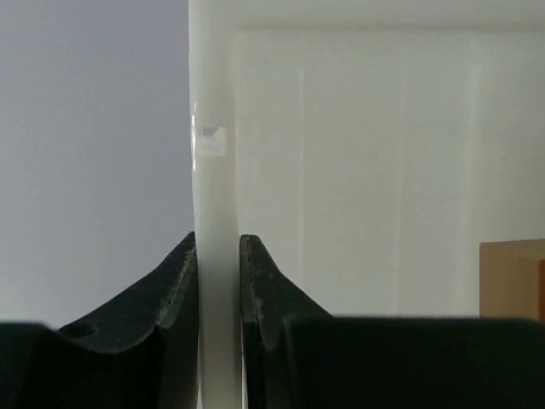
the tray at (211, 73) to the surface at (163, 129) straight line (centimeters) = 45.9
farthest of the surface at (82, 266) and the tray at (211, 73) = surface at (82, 266)
more distant of the surface at (134, 104) / the surface at (167, 404) = surface at (134, 104)
nearer of the surface at (453, 251) and the surface at (137, 332) = surface at (137, 332)
